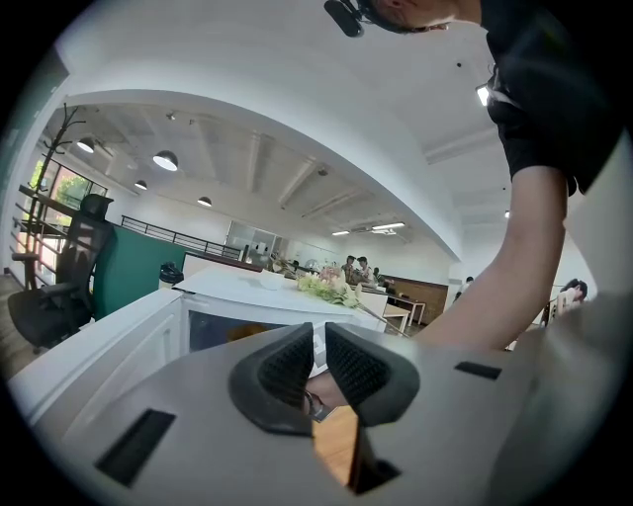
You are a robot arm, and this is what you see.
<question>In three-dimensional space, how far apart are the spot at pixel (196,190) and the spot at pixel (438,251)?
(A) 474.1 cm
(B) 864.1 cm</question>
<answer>B</answer>
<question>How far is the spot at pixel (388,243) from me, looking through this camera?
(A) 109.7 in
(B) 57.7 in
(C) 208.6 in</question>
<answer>C</answer>
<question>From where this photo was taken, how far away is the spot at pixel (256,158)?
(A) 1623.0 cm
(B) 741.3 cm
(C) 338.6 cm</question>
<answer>C</answer>
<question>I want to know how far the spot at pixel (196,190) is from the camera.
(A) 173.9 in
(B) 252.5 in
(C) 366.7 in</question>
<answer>A</answer>
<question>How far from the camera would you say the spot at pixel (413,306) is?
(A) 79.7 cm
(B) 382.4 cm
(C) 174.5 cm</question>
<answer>B</answer>
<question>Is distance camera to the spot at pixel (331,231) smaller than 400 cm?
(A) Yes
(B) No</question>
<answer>B</answer>
